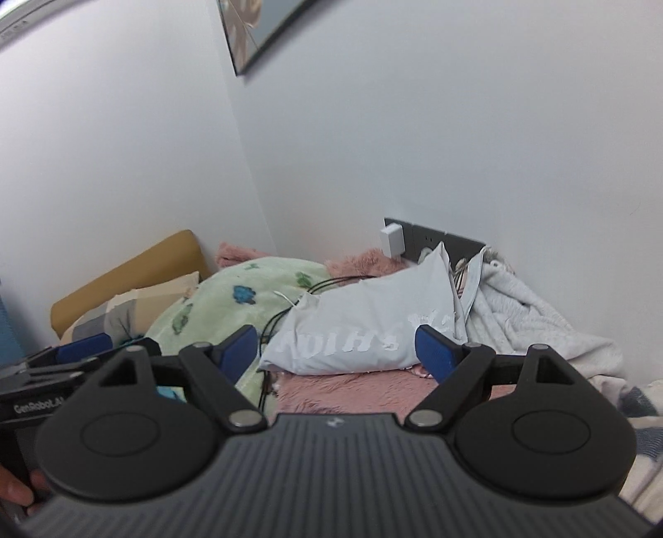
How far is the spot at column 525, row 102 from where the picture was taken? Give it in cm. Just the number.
28.9
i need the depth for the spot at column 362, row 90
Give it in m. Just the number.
0.530
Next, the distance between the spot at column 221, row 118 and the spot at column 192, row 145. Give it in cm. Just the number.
18.8
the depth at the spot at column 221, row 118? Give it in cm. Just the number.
126.3
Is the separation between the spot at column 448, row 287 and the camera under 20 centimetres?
Nope.
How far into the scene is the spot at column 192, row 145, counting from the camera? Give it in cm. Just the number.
123.2
